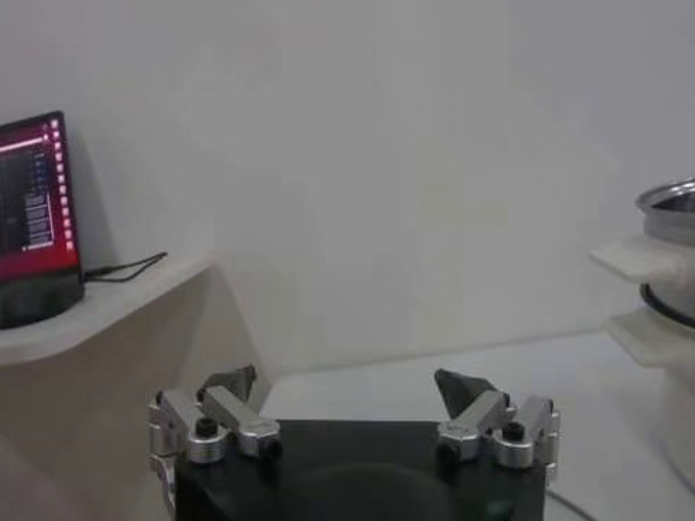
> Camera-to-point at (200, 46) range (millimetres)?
647 millimetres
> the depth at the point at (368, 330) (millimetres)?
670 millimetres
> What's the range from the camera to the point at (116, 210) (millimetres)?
707 millimetres
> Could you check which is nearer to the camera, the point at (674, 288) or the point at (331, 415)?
the point at (674, 288)
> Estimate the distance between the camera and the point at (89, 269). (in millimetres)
736 millimetres
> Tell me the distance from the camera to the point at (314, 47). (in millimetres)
622 millimetres
